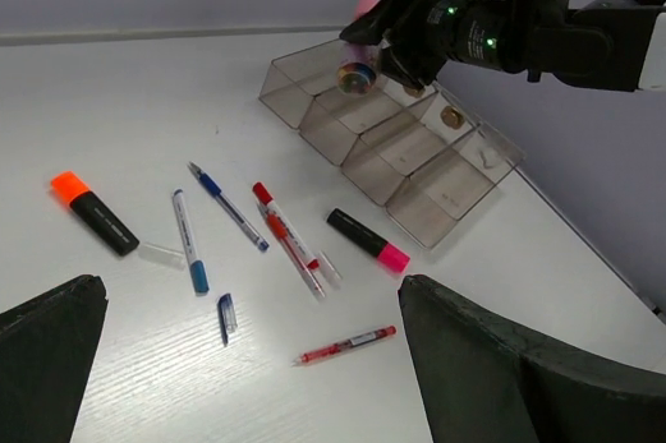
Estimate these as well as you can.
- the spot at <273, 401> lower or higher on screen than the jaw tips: lower
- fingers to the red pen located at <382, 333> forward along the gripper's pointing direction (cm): 15.2
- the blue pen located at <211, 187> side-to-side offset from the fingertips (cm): 5.8 to the left
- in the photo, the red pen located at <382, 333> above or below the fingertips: below
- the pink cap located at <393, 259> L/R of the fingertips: right
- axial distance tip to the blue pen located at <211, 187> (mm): 301
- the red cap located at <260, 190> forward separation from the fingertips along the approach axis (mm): 312
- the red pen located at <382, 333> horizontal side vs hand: right
